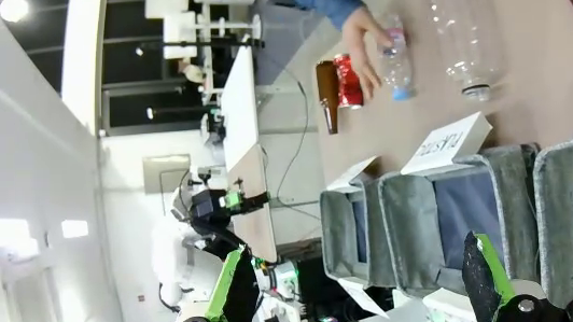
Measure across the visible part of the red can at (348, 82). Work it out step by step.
Actual span ≈ 13.0 cm
Edges: (344, 54), (352, 108)
Span in pixels = √((352 - 344)² + (108 - 54)²) = 55 px
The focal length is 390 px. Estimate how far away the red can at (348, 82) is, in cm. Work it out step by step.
Distance = focal length · actual span / span in pixels = 390 · 13.0 / 55 = 92.2 cm
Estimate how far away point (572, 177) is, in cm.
39.7
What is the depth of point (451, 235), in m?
0.653
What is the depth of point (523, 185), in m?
0.456
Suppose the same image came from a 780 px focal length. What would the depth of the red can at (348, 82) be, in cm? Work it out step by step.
Distance = focal length · actual span / span in pixels = 780 · 13.0 / 55 = 184.4 cm
